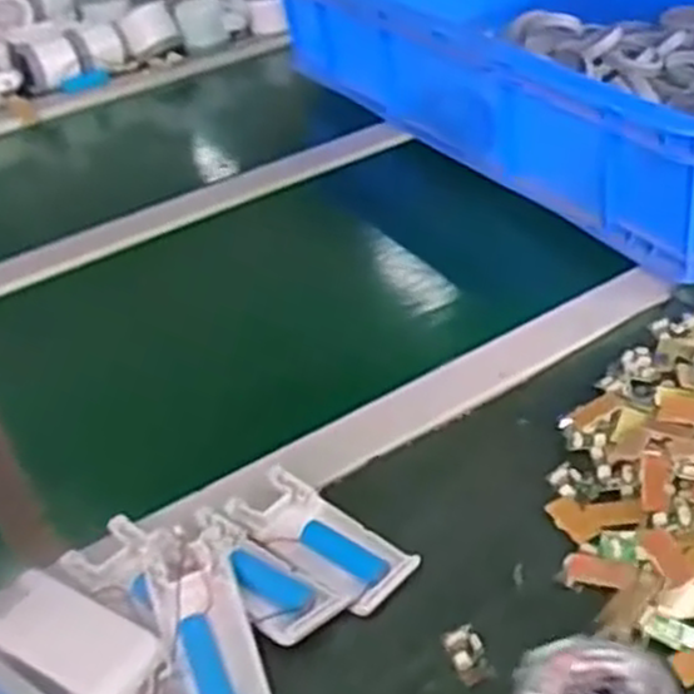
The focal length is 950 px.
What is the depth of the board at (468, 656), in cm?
43.6
